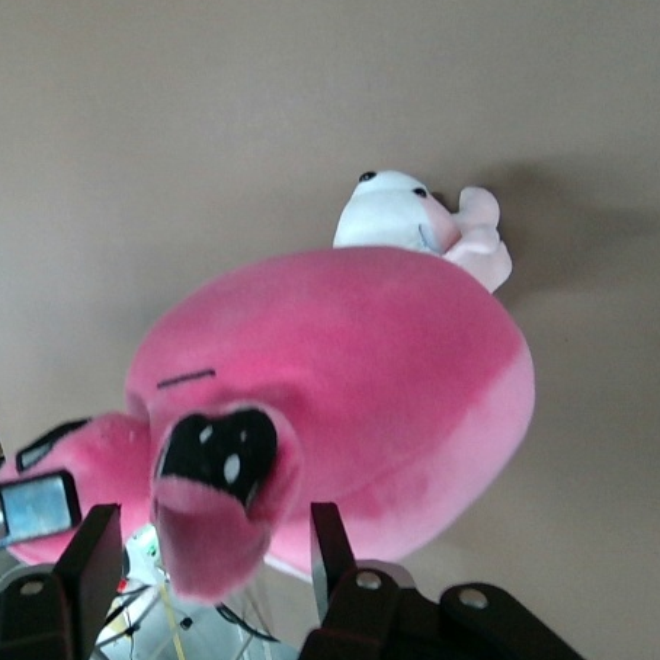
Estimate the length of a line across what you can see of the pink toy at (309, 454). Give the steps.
Actual size ≈ 11.6 cm
Opposite edges: (171, 308), (404, 554)
Apparent size = √((404 - 171)² + (554 - 308)²) = 339 px
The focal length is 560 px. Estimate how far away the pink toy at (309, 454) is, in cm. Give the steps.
Depth = focal length × actual size / apparent size = 560 × 11.6 / 339 = 19.2 cm
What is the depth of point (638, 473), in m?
0.517
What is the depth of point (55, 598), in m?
0.111
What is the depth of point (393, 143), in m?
0.560
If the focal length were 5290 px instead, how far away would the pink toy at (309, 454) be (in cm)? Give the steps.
Depth = focal length × actual size / apparent size = 5290 × 11.6 / 339 = 181.0 cm
